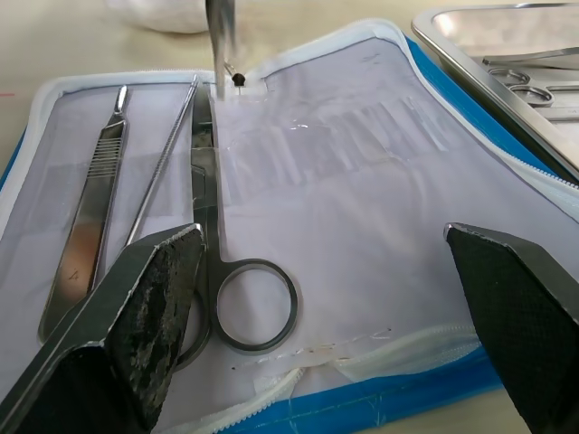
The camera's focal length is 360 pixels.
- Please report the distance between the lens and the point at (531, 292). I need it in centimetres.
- Roughly 6.4 centimetres.
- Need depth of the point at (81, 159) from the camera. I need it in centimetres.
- 12.8 centimetres from the camera.
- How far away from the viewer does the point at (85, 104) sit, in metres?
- Its depth is about 0.149 metres.
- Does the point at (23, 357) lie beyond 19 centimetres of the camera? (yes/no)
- No
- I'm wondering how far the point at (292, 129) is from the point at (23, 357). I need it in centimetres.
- approx 10.7 centimetres
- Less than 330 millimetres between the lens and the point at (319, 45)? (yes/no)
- Yes
